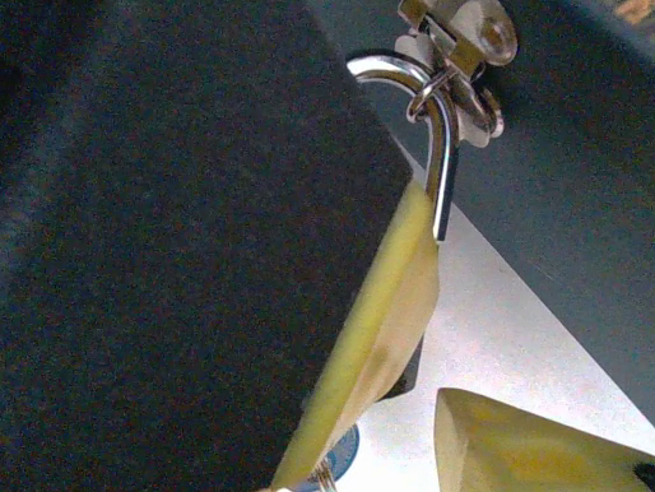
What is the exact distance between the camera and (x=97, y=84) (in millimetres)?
33

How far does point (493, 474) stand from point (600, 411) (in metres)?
0.106

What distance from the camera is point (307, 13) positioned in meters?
0.039

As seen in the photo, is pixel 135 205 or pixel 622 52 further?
pixel 622 52

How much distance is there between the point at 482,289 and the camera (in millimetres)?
147

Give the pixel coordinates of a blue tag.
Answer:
(342, 451)

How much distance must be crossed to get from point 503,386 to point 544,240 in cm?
5.9

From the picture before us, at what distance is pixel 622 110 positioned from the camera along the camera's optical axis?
0.065 m

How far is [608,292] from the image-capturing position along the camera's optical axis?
0.100 metres

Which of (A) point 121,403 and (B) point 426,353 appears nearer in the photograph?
(A) point 121,403

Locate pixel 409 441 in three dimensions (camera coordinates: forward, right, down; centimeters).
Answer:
(14.6, 2.4, 5.7)

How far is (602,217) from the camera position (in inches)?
3.32

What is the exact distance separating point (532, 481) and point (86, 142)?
62 millimetres

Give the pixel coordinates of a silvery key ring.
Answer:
[328, 482]

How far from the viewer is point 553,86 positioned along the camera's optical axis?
72 millimetres

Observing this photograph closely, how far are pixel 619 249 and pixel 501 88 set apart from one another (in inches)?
1.42

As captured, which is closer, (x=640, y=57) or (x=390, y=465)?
(x=640, y=57)

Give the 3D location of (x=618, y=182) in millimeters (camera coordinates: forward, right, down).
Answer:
(75, 46, -10)

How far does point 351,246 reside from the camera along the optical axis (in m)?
0.048
